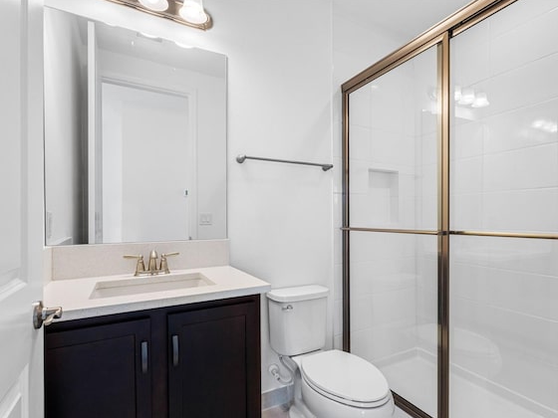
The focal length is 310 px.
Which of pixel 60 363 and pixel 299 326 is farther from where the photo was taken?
pixel 299 326

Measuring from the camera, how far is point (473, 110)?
1477 millimetres

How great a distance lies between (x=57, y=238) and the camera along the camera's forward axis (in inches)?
51.6

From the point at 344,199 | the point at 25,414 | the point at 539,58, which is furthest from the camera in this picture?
the point at 344,199

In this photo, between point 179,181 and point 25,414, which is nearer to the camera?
point 25,414

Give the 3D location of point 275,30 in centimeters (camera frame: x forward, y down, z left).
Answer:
(181, -104, 2)

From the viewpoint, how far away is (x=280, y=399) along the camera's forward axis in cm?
177

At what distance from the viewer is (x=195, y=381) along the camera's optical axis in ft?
3.64

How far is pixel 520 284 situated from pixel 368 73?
54.5 inches

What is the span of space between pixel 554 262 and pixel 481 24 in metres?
1.08

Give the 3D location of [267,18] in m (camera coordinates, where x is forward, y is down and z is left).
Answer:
(1.78, -1.09, 0.06)

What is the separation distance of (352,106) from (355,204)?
630 mm

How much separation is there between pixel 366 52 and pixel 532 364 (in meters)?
2.04

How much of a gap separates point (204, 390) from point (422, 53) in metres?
1.83

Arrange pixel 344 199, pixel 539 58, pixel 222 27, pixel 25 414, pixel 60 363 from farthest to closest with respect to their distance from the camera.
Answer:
pixel 344 199
pixel 222 27
pixel 539 58
pixel 60 363
pixel 25 414

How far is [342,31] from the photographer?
2.05m

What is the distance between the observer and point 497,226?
1.41 m

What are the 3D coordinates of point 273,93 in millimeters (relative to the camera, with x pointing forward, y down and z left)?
(1795, -670, 30)

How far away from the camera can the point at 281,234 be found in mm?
1810

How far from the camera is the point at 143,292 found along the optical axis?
135 cm

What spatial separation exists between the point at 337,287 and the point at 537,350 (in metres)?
1.03

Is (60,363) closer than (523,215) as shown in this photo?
Yes

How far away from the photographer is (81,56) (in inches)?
54.9
